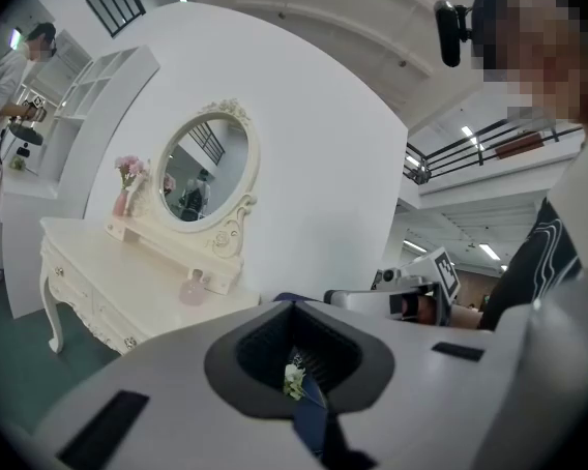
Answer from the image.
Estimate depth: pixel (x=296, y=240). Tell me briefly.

Roughly 736 millimeters.

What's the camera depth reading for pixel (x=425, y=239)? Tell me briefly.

Looks like 4322 millimeters.

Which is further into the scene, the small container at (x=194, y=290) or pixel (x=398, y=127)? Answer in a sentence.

That would be pixel (x=398, y=127).

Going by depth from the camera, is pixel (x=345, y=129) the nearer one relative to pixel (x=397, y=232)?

Yes

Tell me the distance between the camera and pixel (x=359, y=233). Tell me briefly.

Close to 782 millimeters.

